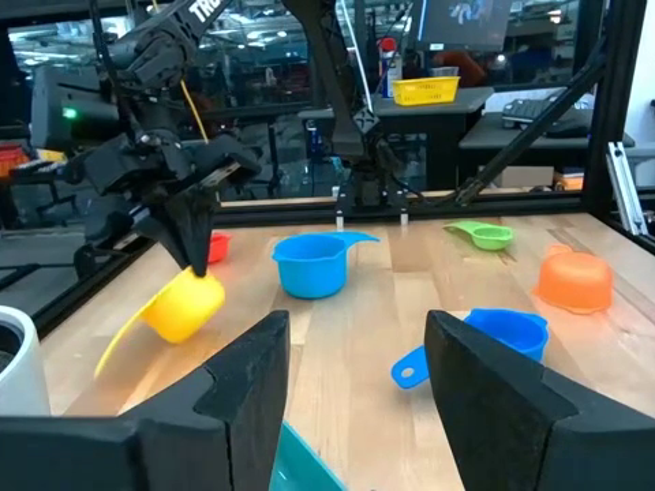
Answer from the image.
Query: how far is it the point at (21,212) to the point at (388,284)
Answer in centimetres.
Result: About 405.7 cm, straight-line.
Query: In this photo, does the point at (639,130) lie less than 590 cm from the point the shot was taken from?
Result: Yes.
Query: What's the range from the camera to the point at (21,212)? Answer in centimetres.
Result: Maybe 360.2 cm.
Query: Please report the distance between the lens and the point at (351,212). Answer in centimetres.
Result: Around 74.8 cm.
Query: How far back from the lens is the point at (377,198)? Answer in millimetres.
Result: 746 mm or so.
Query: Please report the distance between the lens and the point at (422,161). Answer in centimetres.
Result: 111.2 cm.
